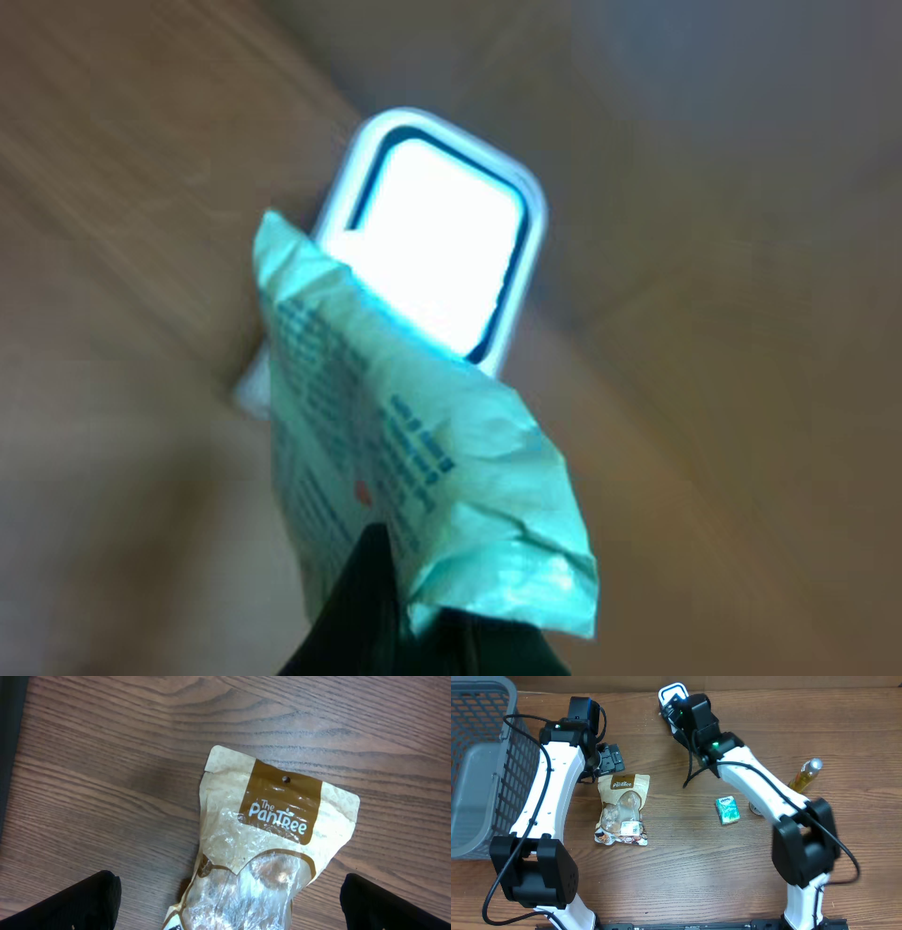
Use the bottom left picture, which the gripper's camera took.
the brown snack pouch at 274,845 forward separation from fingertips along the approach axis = 101 mm.
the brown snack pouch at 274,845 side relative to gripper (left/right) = Right.
